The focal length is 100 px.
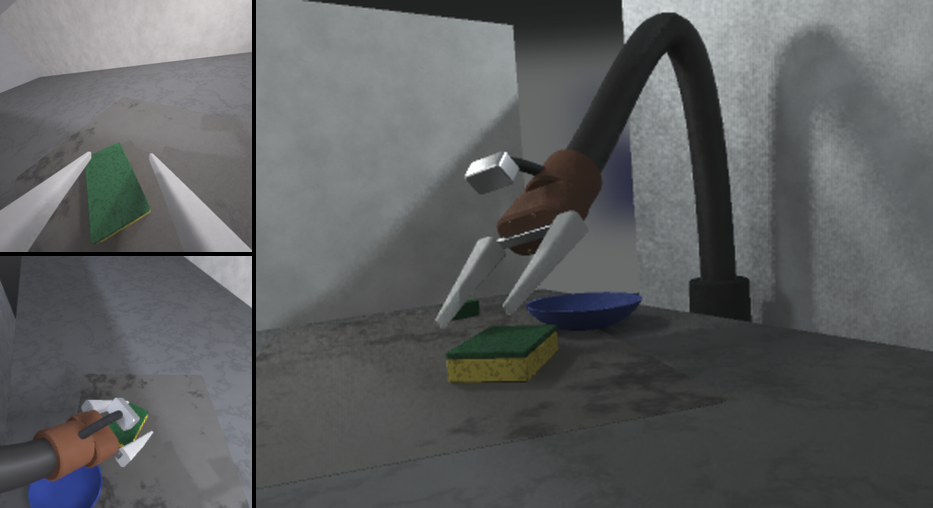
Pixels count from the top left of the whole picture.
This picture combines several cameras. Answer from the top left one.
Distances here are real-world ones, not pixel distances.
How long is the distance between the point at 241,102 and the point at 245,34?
471mm

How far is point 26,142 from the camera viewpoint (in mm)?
288

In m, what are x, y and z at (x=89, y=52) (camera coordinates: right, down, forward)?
(-0.290, -0.581, 0.757)

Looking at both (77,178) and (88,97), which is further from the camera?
(88,97)

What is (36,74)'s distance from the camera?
3.920ft

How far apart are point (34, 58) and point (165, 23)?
4.355 feet

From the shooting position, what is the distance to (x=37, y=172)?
20.5 centimetres

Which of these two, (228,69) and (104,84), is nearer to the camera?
(228,69)

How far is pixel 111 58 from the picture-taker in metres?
0.723

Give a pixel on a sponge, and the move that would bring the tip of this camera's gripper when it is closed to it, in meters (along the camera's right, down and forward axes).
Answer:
(112, 194), offset (-0.009, 0.046, -0.015)

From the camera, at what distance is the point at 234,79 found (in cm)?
31.3

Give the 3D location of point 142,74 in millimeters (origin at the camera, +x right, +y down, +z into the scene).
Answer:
(90, -282, 525)

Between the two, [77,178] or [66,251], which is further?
[77,178]

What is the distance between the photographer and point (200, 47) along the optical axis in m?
0.504

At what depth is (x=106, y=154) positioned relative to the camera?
0.171 metres

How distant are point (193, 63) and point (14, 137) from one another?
2.687 feet

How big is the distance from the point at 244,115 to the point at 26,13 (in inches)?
56.44

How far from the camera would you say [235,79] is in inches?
12.26
